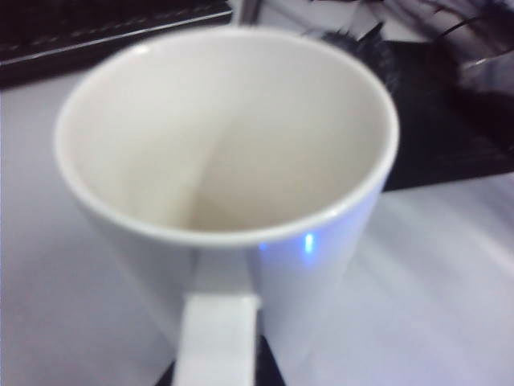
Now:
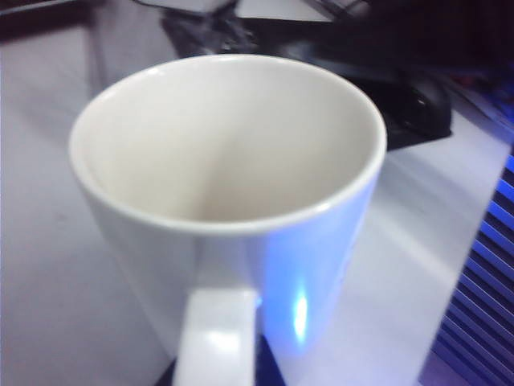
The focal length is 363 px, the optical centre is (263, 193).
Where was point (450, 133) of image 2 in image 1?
out of view
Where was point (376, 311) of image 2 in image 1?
[490, 334]
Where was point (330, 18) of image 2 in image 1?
[425, 43]
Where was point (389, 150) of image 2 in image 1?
[493, 176]
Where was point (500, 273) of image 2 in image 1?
out of view
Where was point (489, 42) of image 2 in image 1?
out of view
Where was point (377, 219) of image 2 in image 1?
[486, 244]
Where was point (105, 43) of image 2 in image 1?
hidden
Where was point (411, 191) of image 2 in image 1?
out of view
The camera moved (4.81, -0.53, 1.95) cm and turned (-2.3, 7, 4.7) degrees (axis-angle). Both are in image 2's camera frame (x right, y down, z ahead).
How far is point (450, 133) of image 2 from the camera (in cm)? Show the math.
In image 1: out of view, so can't triangulate
Depth by eye ≈ 37.4 cm
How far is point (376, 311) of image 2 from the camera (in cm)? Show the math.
In image 1: (490, 334)
Lens distortion: small
Corrected for the turn = (490, 334) rotated by (2.3, -7, -4.7) degrees = (439, 293)
Parallax in x = 439 − 376 = 63 px
Pixels from centre = 439 − 263 = 176 px
Depth = (focal length × move right − pixels from centre × move ahead) / parallax = (363 × 4.81 − 176 × 1.95) / 63 = (1746.03 − 343.2) / 63 = 1402.83 / 63 = 22.3 cm
